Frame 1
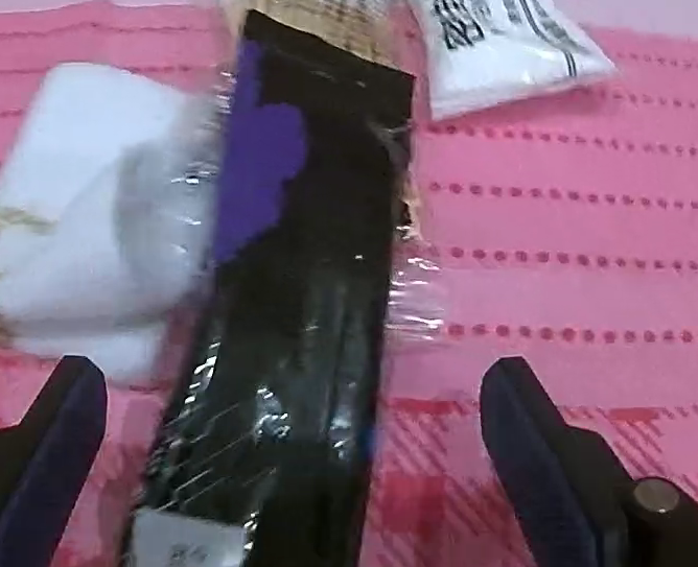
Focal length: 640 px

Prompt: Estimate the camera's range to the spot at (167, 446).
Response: 4.2 inches

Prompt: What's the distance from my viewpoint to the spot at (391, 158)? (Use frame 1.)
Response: 5.9 inches

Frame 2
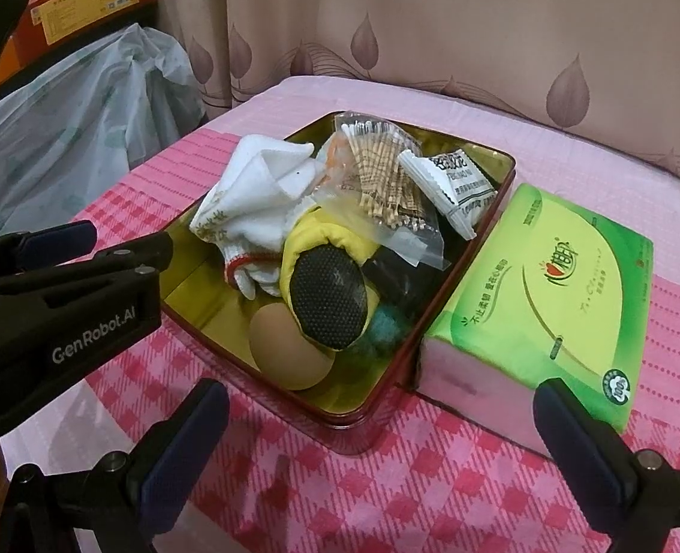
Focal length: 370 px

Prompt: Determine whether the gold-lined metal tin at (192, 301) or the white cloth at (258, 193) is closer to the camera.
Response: the white cloth

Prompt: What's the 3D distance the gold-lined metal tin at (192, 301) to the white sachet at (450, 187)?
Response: 7.4 inches

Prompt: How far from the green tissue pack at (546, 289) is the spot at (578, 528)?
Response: 4.9 inches

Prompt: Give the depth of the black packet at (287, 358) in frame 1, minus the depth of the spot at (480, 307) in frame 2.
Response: -1.0 inches

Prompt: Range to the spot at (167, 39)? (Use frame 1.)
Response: 7.6 inches

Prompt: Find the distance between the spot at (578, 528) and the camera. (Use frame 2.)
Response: 4.8 inches

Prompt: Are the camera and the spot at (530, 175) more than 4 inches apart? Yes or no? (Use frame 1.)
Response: yes

